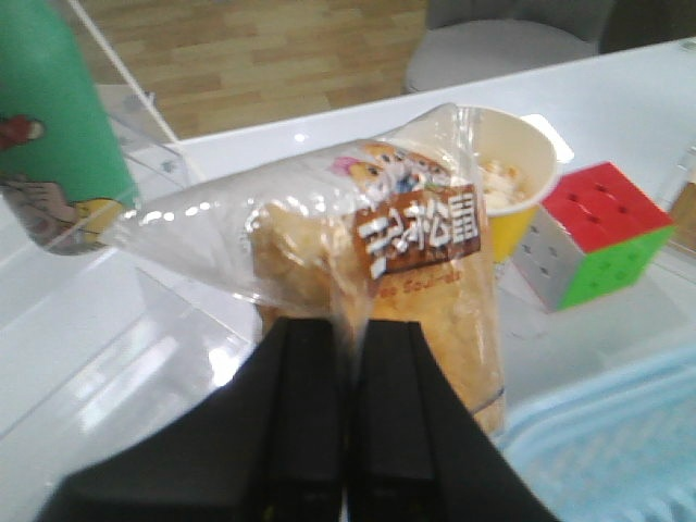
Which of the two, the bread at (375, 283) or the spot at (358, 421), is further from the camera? The bread at (375, 283).
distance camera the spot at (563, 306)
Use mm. 491 millimetres.
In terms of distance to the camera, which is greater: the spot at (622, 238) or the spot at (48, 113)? The spot at (622, 238).
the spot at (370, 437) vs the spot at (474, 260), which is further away The spot at (474, 260).
